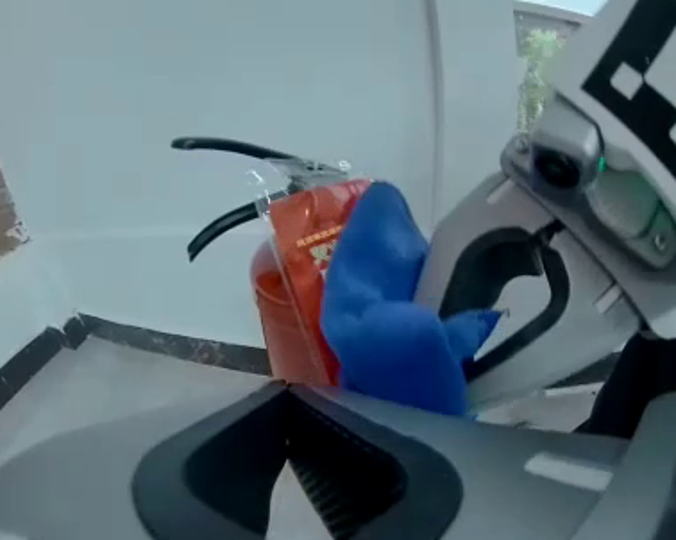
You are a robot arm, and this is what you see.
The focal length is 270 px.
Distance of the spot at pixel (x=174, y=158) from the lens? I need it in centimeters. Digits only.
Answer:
35.4
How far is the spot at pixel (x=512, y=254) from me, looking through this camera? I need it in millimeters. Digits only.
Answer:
130
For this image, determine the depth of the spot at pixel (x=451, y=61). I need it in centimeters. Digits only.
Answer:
25.5
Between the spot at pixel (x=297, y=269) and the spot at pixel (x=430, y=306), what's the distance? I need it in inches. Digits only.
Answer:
2.8
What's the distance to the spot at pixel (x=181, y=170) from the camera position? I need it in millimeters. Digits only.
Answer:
364
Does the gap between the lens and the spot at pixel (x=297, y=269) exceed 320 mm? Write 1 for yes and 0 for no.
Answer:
0
